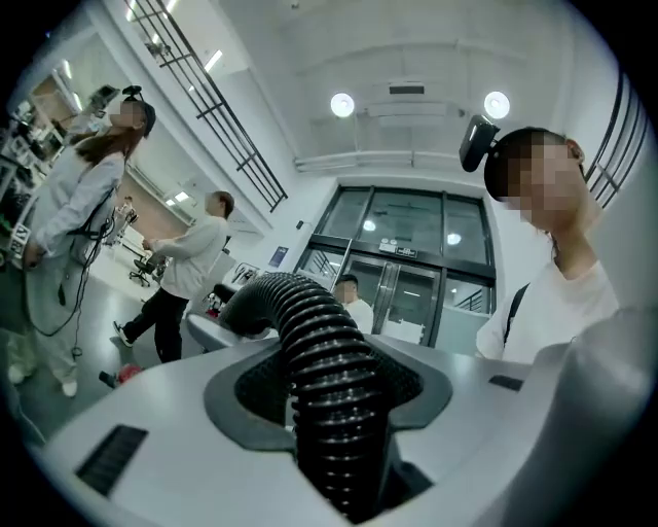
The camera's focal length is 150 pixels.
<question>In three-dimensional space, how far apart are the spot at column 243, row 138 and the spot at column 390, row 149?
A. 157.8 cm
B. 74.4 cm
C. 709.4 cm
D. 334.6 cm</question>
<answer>D.</answer>
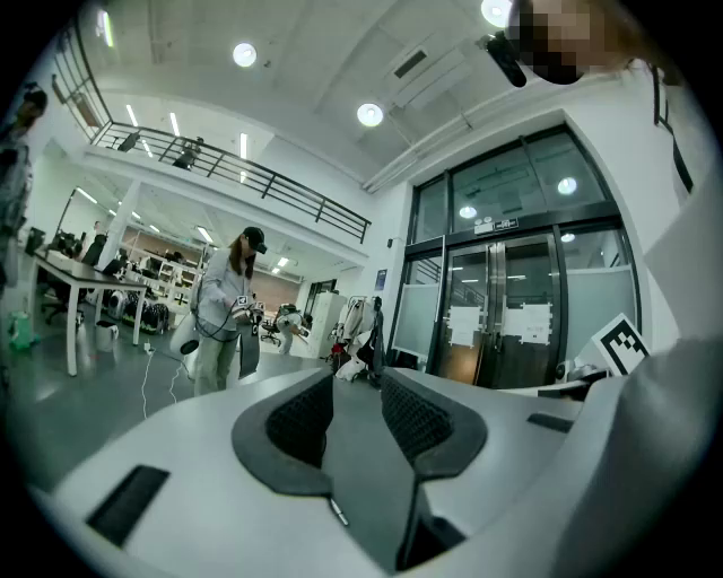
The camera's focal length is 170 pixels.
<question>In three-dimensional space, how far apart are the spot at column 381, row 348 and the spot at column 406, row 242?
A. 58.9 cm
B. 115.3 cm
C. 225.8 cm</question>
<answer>C.</answer>
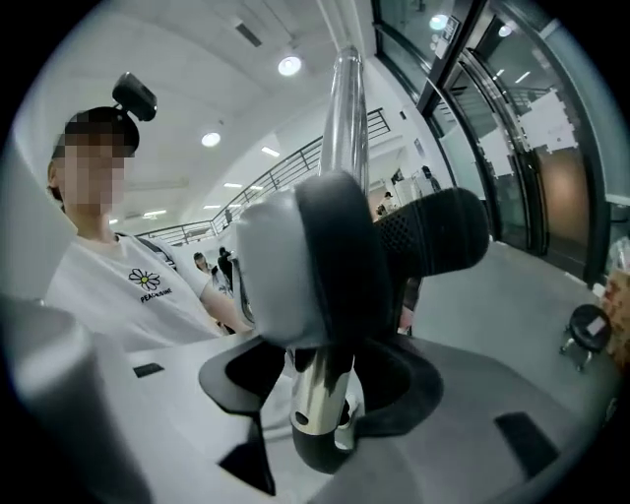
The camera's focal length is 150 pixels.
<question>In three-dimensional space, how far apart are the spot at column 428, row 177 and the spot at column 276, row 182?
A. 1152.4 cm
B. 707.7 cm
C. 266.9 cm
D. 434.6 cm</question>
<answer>D.</answer>
